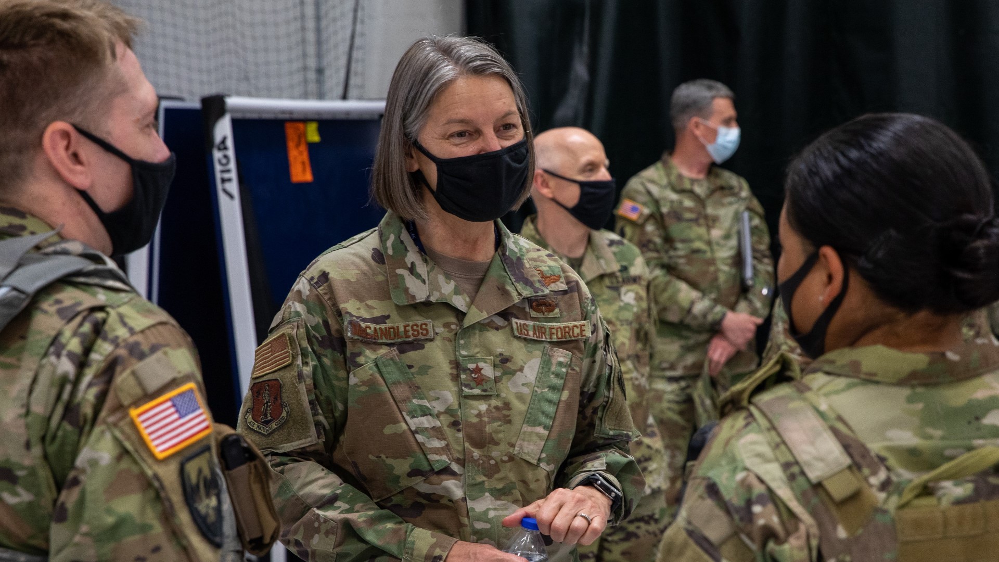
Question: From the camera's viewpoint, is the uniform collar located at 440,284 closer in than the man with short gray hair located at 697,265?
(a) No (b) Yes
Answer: b

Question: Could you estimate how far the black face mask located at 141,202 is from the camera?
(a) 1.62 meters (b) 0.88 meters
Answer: a

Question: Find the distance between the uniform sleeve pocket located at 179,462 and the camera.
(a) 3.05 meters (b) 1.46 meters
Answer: b

